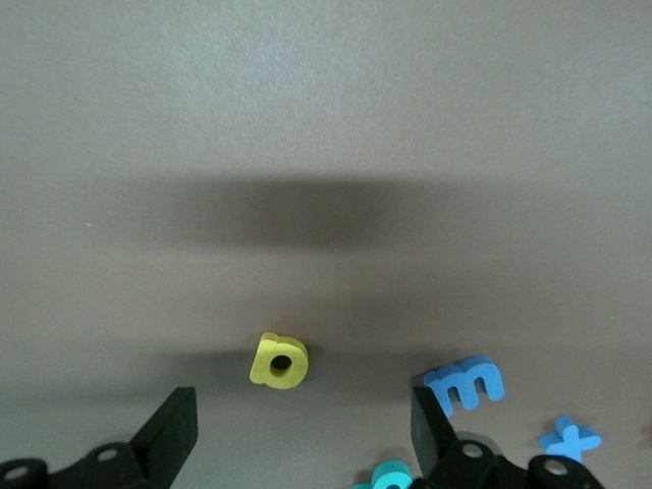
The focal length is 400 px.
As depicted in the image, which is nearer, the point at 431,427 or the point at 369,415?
the point at 431,427

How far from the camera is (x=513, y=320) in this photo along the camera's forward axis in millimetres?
192

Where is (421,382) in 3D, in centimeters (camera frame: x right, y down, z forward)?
(4.6, 6.7, 19.8)

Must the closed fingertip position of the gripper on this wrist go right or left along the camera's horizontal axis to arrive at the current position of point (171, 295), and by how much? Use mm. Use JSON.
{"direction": "left", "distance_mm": 59}

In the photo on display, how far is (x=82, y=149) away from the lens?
6.06 inches

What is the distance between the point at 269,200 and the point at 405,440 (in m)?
0.144

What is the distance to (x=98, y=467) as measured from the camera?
0.101 metres

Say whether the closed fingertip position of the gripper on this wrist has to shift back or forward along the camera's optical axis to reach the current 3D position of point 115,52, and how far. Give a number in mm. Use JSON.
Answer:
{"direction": "back", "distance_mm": 19}

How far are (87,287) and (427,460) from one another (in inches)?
6.00

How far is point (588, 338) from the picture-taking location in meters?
0.198

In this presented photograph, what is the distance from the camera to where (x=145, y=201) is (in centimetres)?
16.2

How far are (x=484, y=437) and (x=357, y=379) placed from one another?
3.19 inches

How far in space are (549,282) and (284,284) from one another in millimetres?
126

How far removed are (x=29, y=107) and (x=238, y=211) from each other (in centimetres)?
8.7

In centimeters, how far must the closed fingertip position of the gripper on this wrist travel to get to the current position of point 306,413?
3.9

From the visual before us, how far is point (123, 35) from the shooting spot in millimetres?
144

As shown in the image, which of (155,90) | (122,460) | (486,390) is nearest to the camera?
(122,460)

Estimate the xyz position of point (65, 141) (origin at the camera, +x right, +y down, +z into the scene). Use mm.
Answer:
(-103, -42, 153)

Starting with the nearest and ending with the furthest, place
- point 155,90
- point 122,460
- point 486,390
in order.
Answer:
point 122,460 → point 155,90 → point 486,390

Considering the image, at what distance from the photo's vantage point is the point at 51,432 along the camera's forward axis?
18.9 centimetres

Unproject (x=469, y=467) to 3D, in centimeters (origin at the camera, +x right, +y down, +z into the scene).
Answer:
(3.6, 5.5, 10.0)

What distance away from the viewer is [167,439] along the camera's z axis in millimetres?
125

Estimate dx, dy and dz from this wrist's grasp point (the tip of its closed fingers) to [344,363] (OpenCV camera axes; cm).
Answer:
(1.8, -0.7, 2.7)

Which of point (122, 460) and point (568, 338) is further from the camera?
point (568, 338)

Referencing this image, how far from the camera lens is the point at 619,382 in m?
0.207

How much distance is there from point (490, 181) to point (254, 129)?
0.337ft

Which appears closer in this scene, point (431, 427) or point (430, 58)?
point (431, 427)
